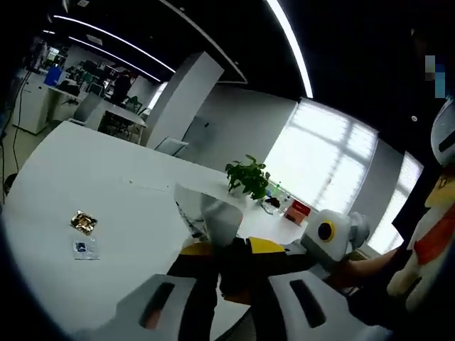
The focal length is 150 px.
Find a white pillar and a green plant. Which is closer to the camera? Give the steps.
White pillar: pixel (187, 90), depth ≈ 260.3 cm
Green plant: pixel (250, 175), depth ≈ 110.8 cm
Depths: 110.8 < 260.3
Closer to the camera: green plant
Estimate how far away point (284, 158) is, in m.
2.622
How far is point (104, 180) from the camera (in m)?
0.406
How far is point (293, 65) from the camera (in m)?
2.111
